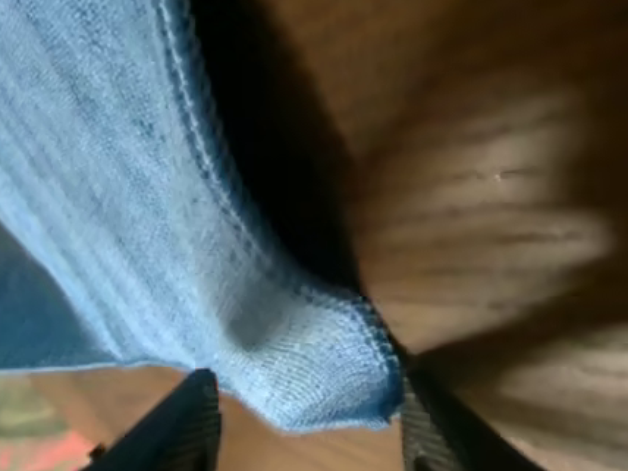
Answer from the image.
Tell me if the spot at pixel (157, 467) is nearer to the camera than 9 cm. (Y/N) Y
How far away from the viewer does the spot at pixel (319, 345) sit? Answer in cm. Roughly 10.1 cm
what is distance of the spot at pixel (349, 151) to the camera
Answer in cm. Roughly 7.3 cm
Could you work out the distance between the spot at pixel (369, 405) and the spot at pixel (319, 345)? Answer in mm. Roughly 17 mm
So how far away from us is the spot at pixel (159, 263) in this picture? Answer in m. Roughly 0.138 m
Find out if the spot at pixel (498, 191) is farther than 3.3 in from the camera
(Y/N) N
